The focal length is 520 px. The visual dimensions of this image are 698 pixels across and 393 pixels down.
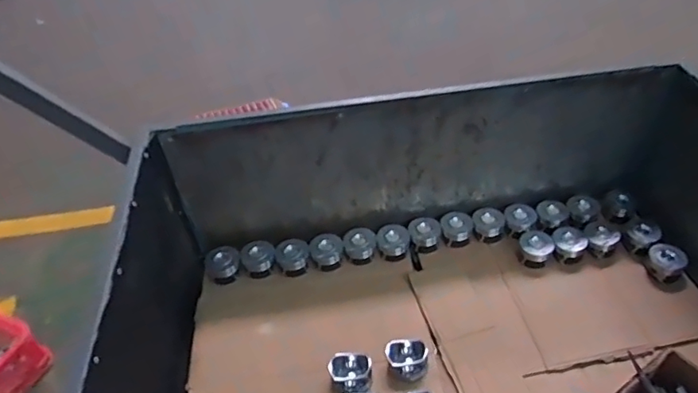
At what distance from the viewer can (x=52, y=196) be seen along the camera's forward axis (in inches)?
77.06

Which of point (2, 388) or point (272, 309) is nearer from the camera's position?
point (272, 309)

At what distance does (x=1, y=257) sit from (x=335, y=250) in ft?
3.761

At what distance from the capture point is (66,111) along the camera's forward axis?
0.935 metres

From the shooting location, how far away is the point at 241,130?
1.014m

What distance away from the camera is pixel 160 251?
944 mm

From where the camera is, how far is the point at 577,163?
1.120m

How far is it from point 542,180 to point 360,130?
0.435 metres

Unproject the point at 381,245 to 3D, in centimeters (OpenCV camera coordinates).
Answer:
(7.4, 11.0, 114.2)

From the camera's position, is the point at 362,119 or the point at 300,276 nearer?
the point at 362,119

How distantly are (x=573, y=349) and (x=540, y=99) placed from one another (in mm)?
493

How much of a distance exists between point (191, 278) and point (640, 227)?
37.80 inches

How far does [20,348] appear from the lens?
1.332m

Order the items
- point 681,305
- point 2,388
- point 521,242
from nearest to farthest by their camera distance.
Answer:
1. point 681,305
2. point 521,242
3. point 2,388

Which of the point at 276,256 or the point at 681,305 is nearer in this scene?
the point at 681,305

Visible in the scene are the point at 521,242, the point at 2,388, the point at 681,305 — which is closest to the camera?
the point at 681,305

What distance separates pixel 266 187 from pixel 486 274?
50.6 centimetres

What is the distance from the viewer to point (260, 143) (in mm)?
1038

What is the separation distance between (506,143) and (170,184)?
686 mm

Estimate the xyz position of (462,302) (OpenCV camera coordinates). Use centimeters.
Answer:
(23.6, 22.0, 103.9)

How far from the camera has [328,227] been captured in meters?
1.186

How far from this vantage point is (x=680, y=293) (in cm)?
95.4

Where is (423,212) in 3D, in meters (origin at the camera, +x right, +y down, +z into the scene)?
(0.176, 0.037, 1.194)
